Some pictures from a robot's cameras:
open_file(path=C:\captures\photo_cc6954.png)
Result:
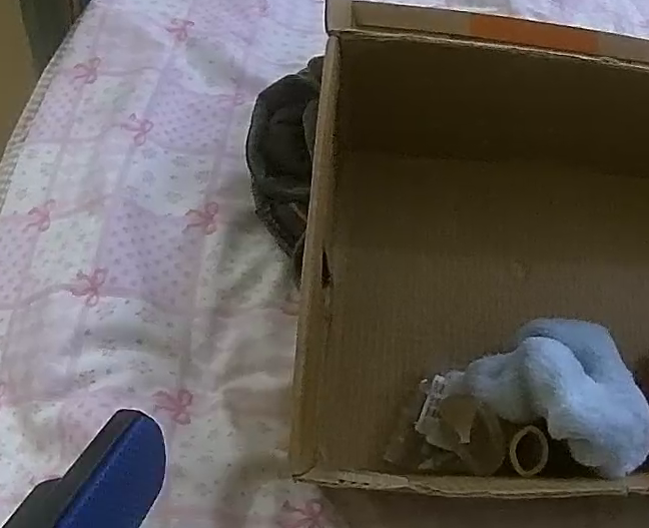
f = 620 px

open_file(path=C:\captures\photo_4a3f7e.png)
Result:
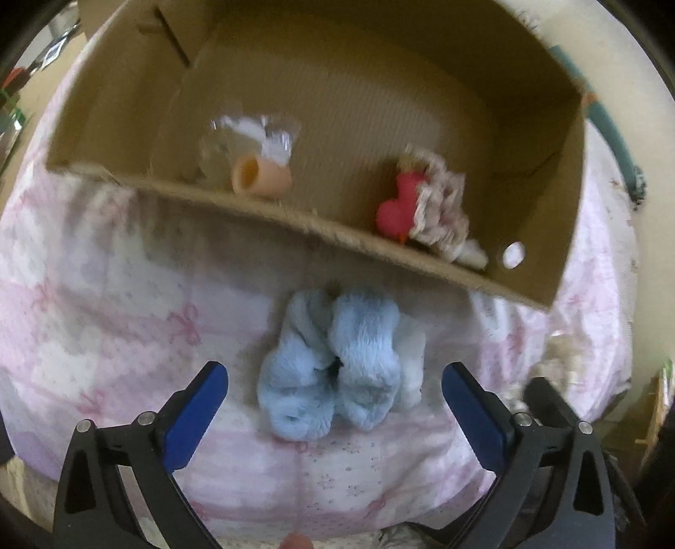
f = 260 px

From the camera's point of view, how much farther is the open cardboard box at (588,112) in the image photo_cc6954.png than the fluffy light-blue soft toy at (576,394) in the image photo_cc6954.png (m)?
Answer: 0.055 metres
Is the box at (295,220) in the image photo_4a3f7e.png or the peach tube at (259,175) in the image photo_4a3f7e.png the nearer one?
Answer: The box
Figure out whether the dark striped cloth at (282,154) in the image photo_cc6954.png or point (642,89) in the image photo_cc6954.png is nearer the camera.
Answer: Point (642,89) in the image photo_cc6954.png
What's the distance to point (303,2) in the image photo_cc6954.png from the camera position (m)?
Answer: 0.565 metres
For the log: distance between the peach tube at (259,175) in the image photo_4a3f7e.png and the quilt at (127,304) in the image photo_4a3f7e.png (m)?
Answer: 0.106 metres
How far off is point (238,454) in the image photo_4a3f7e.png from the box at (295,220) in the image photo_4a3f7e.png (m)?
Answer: 0.132 metres
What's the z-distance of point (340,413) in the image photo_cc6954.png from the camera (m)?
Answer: 0.294 metres
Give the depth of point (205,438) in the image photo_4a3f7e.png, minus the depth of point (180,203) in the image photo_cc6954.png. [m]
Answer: -0.267 metres
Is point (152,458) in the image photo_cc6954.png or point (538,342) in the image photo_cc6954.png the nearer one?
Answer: Point (152,458) in the image photo_cc6954.png
